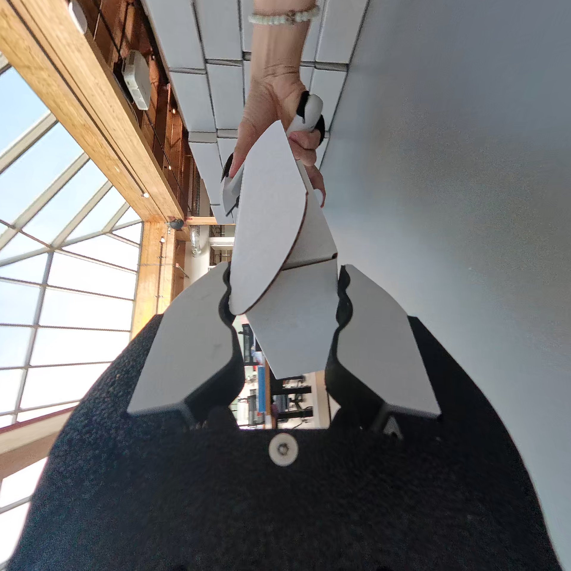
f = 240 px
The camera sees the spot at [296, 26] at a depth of 23.1 centimetres.
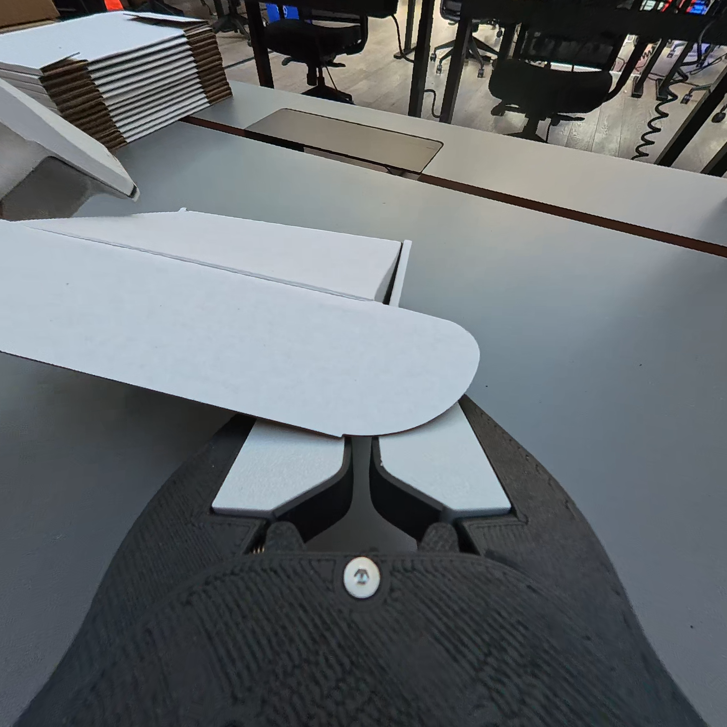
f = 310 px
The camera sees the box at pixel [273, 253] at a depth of 13.8 centimetres.
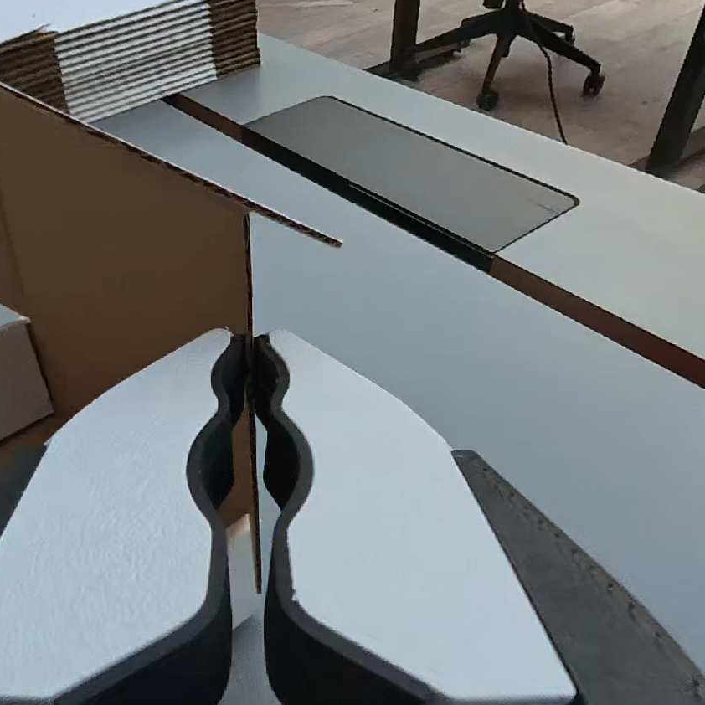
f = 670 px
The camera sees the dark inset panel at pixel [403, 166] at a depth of 51.4 centimetres.
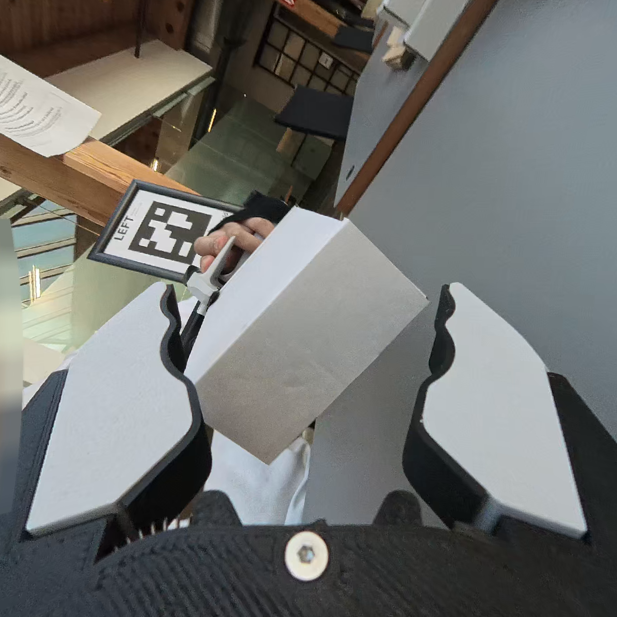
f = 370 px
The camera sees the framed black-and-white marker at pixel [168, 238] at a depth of 86.0 centimetres.
